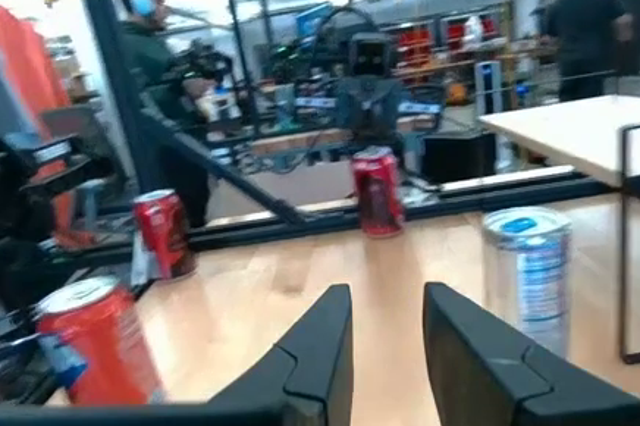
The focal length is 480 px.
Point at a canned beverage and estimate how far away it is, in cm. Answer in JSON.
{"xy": [159, 209], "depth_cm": 65.7}
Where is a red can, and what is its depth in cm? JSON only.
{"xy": [94, 344], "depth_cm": 33.0}
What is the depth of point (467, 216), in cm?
73.4
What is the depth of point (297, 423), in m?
0.04
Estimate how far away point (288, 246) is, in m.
0.74
